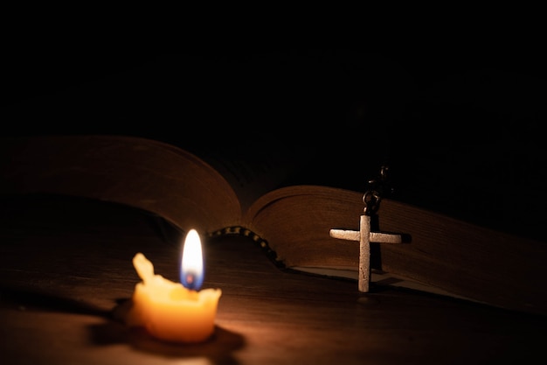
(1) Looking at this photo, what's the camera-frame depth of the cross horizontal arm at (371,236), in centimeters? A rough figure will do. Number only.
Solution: 42
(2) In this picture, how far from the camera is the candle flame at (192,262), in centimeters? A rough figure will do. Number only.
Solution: 37
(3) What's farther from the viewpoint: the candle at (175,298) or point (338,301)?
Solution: point (338,301)
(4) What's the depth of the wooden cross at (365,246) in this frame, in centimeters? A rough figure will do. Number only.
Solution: 42
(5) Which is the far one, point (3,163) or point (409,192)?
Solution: point (3,163)
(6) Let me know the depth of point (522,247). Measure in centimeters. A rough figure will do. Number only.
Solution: 40
